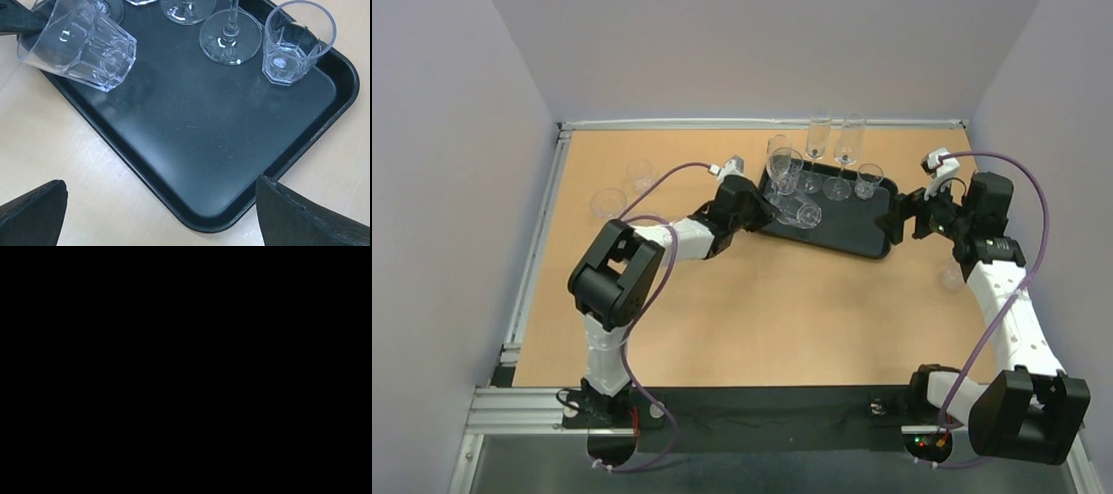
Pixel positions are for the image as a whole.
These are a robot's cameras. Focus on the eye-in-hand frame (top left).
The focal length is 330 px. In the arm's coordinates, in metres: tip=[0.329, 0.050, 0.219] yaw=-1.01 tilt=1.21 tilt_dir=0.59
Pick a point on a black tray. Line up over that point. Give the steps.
Black tray: at (220, 132)
Going straight down, the gripper lands at: (182, 222)
Offset right in the image ≈ 0.042 m
Offset up in the image ≈ 0.095 m
Image right, in the arm's axes = (cos(yaw), sin(yaw)) = (cos(-1.01), sin(-1.01)) = (0.532, -0.847)
Image up, in the arm's axes = (-sin(yaw), cos(yaw)) = (0.847, 0.532)
Move = offset right × image right + offset up × image up = 0.042 × (0.532, -0.847) + 0.095 × (0.847, 0.532) = (0.103, 0.015) m
Target = tip + move = (0.329, 0.050) + (0.103, 0.015) = (0.432, 0.065) m
Length of the move = √(0.103² + 0.015²) = 0.104 m
Lined up already (within 0.02 m)? 0.104 ≥ 0.02, so no
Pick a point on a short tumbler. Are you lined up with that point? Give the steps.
Short tumbler: at (294, 41)
Going straight down, the gripper lands at: (182, 222)
Offset right in the image ≈ 0.125 m
Offset up in the image ≈ 0.185 m
Image right, in the arm's axes = (cos(yaw), sin(yaw)) = (cos(-1.01), sin(-1.01)) = (0.532, -0.847)
Image up, in the arm's axes = (-sin(yaw), cos(yaw)) = (0.847, 0.532)
Move = offset right × image right + offset up × image up = 0.125 × (0.532, -0.847) + 0.185 × (0.847, 0.532) = (0.223, -0.007) m
Target = tip + move = (0.329, 0.050) + (0.223, -0.007) = (0.552, 0.043) m
Length of the move = √(0.223² + (-0.007)²) = 0.223 m
Lined up (within 0.02 m)? 0.223 ≥ 0.02, so no
